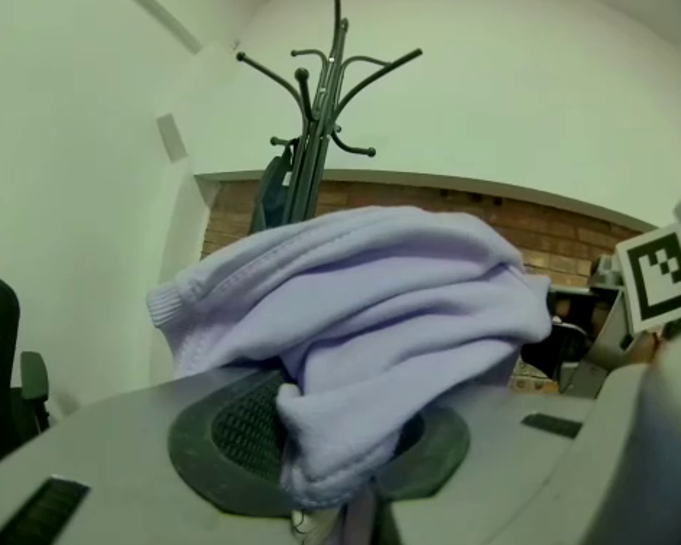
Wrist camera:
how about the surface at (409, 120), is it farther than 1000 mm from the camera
no

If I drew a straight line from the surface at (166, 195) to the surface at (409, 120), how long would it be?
1062 mm or so.

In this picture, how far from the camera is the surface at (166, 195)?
I'd estimate 786 mm.

